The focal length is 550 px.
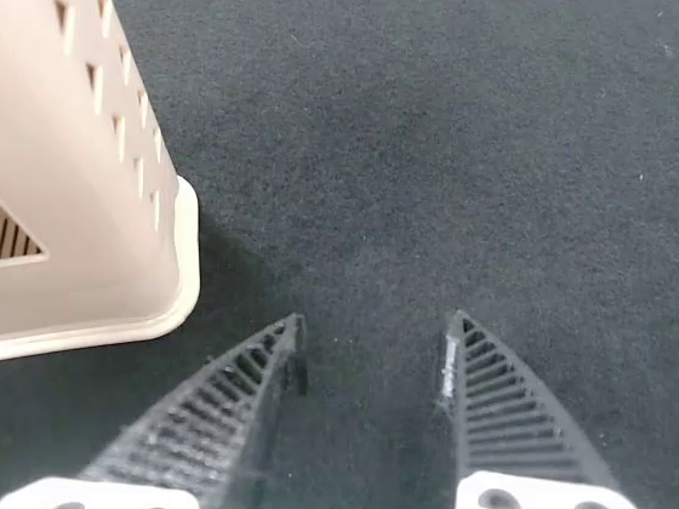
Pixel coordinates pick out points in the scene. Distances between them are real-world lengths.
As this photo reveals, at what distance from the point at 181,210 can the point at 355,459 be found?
0.099 metres

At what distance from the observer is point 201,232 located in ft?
0.651

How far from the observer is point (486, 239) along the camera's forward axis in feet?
0.645

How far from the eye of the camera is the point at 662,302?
0.607ft

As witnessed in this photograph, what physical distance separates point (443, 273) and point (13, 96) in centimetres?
13.7

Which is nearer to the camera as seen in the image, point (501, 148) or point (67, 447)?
point (67, 447)

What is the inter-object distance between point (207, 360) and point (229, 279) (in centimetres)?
2.9

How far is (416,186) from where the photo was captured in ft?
0.681

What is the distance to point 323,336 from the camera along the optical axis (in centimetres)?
18.0

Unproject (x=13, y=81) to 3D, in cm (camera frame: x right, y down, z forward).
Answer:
(-5.7, -3.0, 9.5)

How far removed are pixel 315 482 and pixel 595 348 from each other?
0.097 metres

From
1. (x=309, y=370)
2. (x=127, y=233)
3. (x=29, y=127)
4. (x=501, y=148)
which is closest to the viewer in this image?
(x=29, y=127)

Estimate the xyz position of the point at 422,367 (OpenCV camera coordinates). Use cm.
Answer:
(2.6, 3.6, 17.5)

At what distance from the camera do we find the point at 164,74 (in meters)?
0.235

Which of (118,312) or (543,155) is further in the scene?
(543,155)

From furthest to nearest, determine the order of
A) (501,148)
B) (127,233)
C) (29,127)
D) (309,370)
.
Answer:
1. (501,148)
2. (309,370)
3. (127,233)
4. (29,127)

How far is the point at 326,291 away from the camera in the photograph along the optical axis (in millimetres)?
187

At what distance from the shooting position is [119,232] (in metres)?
0.138

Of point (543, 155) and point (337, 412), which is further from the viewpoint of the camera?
point (543, 155)

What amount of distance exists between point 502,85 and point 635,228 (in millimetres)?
79

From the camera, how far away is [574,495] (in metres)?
0.083

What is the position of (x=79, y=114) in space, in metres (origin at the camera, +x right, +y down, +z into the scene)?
(-0.053, -0.028, 0.111)

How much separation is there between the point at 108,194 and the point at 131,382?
0.071m
